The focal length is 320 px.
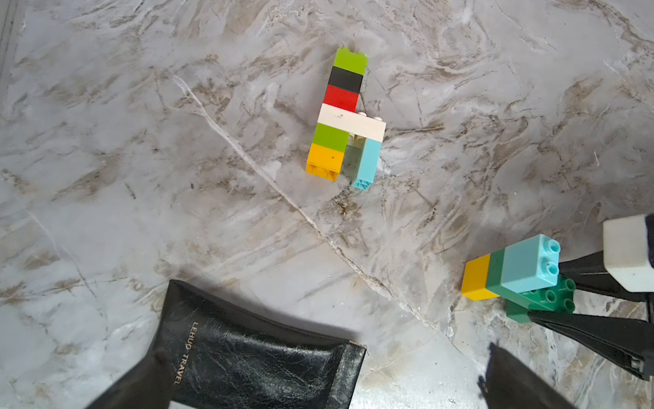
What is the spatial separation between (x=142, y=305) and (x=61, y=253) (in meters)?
0.086

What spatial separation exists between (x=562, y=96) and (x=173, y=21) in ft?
1.477

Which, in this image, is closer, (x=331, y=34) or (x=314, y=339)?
(x=314, y=339)

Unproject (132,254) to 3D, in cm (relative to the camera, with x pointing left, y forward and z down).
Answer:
(17.8, 29.5, 4.2)

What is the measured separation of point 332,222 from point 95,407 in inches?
9.93

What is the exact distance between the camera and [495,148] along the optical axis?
0.350 metres

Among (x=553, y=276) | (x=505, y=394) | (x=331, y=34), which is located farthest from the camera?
(x=331, y=34)

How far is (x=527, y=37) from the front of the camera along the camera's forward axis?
0.377m

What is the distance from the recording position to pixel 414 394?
0.304m

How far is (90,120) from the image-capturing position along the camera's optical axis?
30.9cm

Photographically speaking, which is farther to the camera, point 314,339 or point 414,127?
point 414,127

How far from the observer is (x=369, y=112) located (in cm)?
34.1

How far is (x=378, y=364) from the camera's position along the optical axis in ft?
0.998

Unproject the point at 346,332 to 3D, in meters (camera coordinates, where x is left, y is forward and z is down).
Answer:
(-0.019, 0.305, 0.111)

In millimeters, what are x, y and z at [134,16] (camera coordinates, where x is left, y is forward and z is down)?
(204, 328, -188)

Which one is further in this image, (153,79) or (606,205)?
(606,205)

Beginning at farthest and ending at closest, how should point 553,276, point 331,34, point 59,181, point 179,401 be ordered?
point 331,34
point 59,181
point 179,401
point 553,276

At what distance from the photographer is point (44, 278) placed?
28.6cm

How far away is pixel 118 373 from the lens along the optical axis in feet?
0.922

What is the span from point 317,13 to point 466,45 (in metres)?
0.179

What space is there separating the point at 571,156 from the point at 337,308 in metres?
0.308

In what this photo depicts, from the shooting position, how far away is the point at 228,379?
0.272 metres

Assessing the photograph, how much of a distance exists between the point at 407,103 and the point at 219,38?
0.216m
